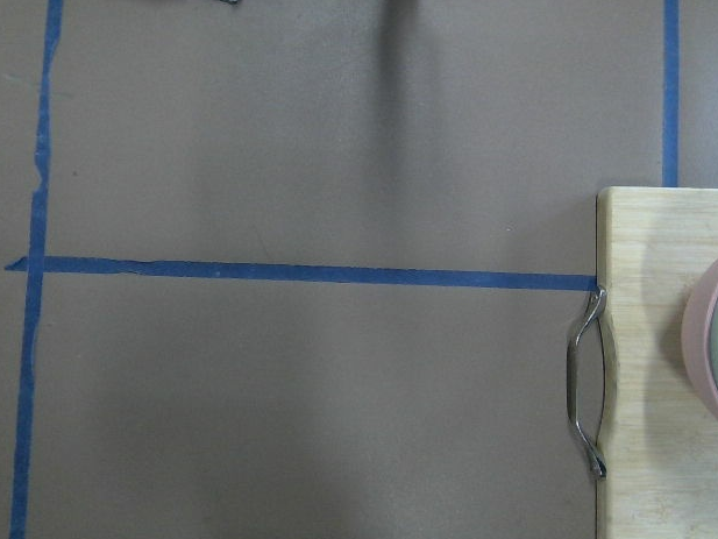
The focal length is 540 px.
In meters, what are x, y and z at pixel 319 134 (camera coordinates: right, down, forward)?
(-0.025, -0.086, 0.343)

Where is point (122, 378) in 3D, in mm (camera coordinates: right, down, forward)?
(-146, 68, 335)

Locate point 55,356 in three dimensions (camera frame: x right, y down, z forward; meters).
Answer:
(-0.188, 0.054, 0.334)

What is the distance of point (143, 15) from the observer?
34.3cm

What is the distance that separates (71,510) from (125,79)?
27.0 centimetres

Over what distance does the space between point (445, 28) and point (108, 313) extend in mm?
280

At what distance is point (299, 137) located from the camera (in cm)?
34.2

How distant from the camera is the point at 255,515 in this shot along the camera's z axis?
334 millimetres

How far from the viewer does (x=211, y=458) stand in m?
0.334

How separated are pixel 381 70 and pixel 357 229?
0.104m

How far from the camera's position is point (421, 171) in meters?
0.343

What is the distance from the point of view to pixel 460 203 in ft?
1.126

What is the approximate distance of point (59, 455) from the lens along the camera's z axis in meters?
0.332

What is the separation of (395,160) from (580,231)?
0.416 ft

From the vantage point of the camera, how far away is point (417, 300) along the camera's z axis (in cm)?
34.0

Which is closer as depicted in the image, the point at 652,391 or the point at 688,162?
the point at 652,391

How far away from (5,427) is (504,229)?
0.335 meters

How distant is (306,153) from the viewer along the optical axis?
342mm

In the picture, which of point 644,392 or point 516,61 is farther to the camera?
point 516,61

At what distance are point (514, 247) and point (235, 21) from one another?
23.0cm
